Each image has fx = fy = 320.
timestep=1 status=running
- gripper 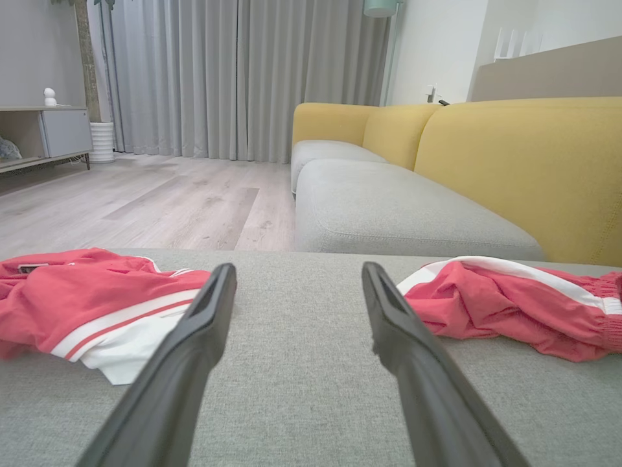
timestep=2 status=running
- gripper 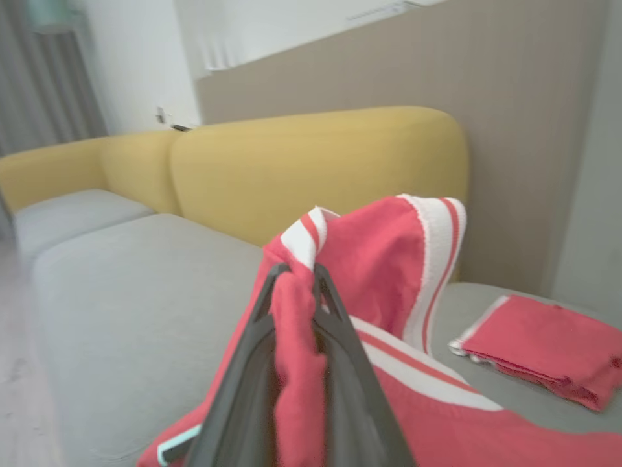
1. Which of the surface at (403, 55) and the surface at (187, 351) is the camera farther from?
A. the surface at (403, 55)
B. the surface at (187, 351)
A
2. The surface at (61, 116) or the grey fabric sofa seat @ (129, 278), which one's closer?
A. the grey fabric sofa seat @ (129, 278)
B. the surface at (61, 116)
A
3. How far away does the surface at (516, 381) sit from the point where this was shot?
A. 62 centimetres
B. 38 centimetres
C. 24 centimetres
B
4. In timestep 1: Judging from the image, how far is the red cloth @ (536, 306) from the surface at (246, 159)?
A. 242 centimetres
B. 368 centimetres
B
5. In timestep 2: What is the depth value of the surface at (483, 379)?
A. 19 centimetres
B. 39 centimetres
B
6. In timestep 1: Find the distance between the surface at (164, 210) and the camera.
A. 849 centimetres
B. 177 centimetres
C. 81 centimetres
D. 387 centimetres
B
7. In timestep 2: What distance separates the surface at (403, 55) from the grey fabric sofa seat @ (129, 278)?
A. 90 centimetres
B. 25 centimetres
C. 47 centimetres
A
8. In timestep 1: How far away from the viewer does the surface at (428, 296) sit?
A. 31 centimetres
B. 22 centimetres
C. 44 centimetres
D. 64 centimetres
A
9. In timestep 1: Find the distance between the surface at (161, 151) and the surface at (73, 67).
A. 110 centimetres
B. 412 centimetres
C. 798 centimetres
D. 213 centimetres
A
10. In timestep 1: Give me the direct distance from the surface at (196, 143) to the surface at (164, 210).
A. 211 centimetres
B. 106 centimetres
A
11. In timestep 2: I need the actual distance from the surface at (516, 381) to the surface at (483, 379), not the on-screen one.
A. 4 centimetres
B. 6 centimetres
A
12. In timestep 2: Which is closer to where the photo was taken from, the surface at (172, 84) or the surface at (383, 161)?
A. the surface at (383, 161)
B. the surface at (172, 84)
A
